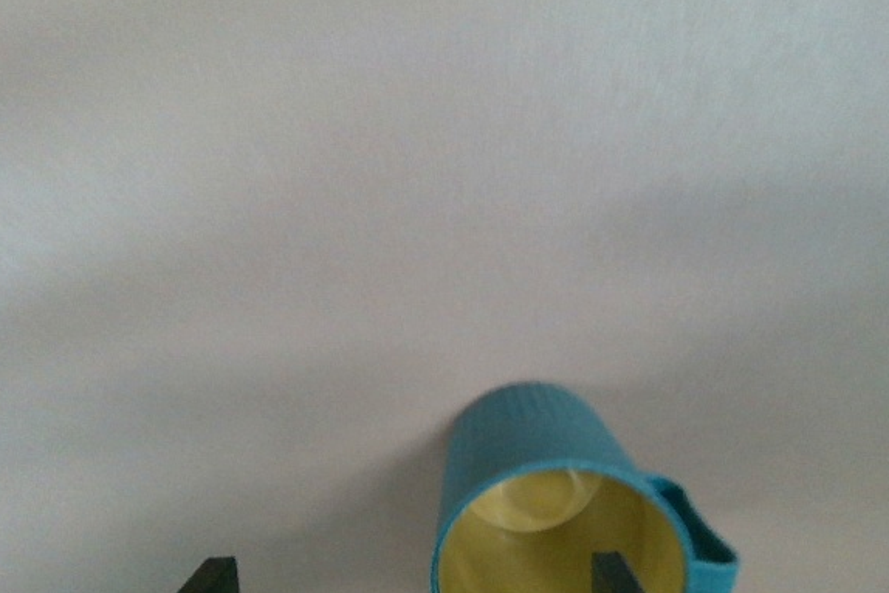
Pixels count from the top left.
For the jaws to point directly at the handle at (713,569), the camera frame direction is down.
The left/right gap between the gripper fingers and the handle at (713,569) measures 0.10 m to the right.
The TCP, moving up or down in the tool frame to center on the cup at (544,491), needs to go 0.02 m down.
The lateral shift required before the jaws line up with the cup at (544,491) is 0.05 m to the right.
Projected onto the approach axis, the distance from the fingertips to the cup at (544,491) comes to 0.11 m.
